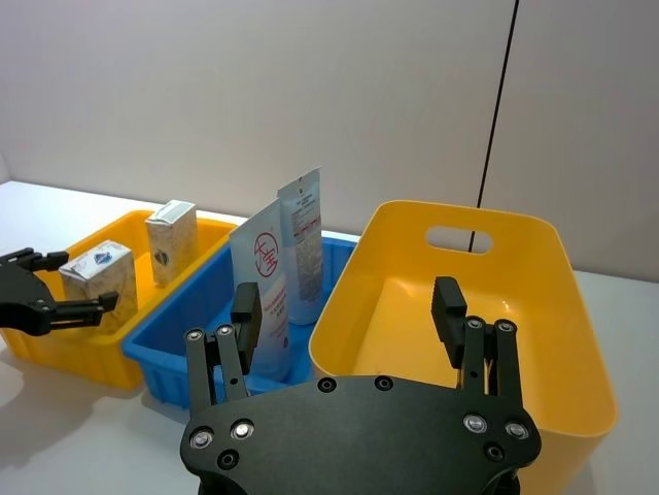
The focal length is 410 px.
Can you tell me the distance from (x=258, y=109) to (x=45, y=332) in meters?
0.42

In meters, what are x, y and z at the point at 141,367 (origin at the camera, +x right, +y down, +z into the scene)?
(-0.161, 0.103, 0.341)

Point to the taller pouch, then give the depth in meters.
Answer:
(301, 237), 0.402 meters

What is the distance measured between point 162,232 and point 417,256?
0.960 ft

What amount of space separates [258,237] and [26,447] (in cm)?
26.5

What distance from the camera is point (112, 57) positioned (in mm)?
641

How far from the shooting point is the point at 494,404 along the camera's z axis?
4.44 inches

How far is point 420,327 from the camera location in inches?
17.43

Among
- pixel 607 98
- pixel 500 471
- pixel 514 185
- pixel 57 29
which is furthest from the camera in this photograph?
pixel 57 29

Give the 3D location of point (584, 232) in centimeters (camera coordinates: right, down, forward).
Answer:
(35.1, -1.9, 55.7)

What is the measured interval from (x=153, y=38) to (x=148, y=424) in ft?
1.78

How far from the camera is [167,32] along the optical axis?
1.950 feet

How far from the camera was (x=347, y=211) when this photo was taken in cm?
65.3

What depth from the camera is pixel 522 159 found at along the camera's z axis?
536 mm

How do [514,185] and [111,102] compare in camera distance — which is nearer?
[514,185]

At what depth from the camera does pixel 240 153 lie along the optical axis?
66.0 centimetres

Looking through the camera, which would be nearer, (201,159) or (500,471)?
(500,471)

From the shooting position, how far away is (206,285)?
43.7 centimetres
